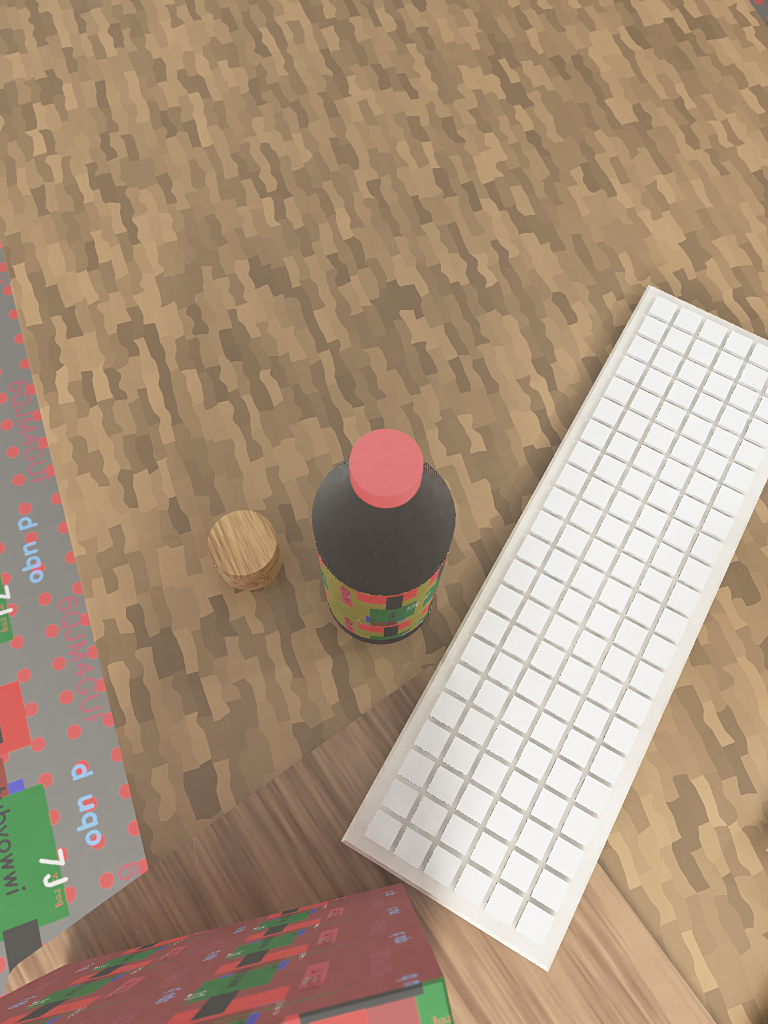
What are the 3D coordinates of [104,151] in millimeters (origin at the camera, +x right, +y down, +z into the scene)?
(-222, -286, 642)

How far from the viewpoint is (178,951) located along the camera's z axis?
38.1 centimetres

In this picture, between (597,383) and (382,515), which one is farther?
(597,383)

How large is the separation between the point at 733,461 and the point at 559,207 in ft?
0.796

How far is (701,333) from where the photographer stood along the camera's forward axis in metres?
0.570

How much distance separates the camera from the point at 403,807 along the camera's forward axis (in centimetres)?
45.8

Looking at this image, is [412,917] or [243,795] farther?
[243,795]

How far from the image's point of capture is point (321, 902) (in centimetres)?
45.4

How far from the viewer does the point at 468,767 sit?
0.467 m

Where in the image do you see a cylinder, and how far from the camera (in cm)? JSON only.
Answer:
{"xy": [245, 549], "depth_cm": 49.3}

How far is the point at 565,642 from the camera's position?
493 millimetres

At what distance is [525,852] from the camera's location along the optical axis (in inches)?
17.88

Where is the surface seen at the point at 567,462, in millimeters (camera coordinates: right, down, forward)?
(122, -33, 537)

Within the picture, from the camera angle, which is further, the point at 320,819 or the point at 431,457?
the point at 431,457

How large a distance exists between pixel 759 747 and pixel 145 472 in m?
0.428

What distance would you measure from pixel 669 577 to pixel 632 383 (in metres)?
0.139

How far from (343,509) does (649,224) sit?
413mm

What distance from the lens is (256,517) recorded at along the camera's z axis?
0.500 m
